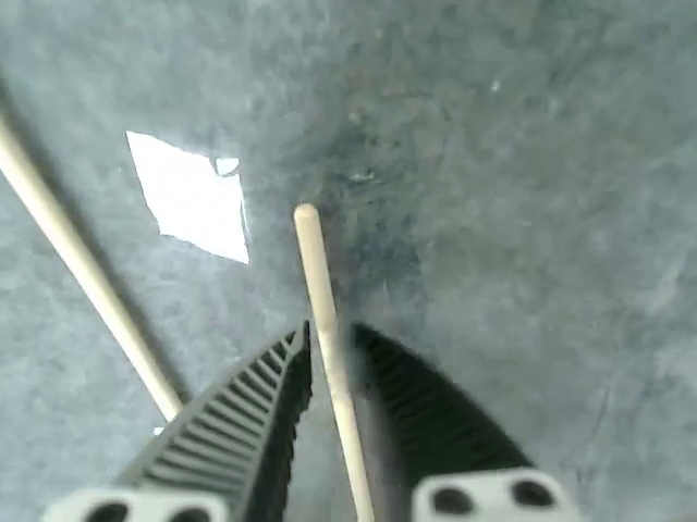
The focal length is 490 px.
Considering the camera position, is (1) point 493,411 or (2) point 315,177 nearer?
(2) point 315,177

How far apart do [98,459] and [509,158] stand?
0.527ft

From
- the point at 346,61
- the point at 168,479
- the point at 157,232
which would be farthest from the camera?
the point at 157,232

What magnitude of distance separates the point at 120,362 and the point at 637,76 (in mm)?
151

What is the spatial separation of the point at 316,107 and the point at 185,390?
0.095 meters

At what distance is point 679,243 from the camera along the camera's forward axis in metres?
0.123

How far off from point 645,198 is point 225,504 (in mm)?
112

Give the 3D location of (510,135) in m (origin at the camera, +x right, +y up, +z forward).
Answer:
(0.037, 0.029, 0.110)

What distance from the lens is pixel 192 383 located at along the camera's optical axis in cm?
14.9

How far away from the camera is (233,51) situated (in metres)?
0.102

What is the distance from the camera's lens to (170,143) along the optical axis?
11.2 centimetres

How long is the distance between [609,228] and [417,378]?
62 millimetres

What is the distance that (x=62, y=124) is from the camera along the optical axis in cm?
11.1

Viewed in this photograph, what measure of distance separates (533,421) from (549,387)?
1.5 centimetres

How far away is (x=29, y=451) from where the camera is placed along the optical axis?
6.56 inches

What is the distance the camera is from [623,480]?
17.0 cm

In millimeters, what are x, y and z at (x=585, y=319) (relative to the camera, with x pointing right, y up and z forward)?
(66, -16, 136)

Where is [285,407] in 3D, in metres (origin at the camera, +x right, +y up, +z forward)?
(-0.012, -0.030, 0.101)

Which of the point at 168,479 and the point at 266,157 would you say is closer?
the point at 168,479

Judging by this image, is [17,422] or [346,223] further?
[17,422]

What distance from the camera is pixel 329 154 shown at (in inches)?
4.45

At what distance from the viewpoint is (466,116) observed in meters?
0.108

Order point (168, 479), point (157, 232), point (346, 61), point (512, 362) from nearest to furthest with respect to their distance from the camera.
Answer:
point (168, 479) < point (346, 61) < point (157, 232) < point (512, 362)
